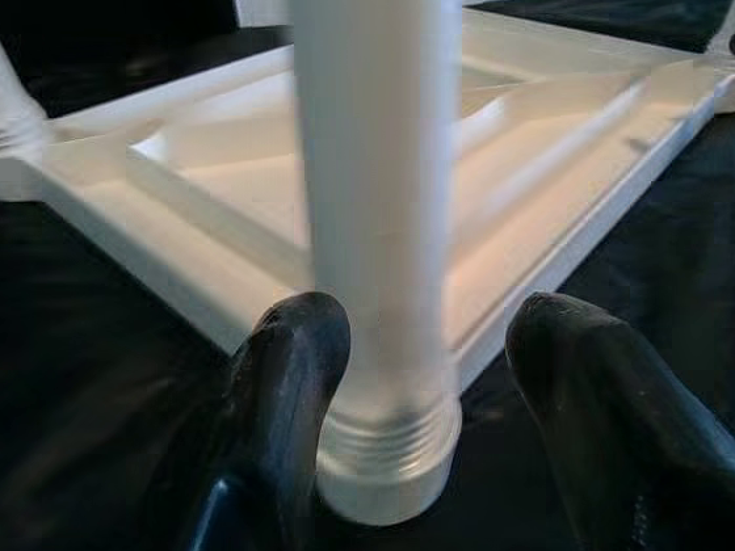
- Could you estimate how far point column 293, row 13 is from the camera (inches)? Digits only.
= 3.9
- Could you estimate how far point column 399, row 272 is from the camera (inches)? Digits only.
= 5.0
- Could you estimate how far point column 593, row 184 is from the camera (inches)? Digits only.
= 11.4
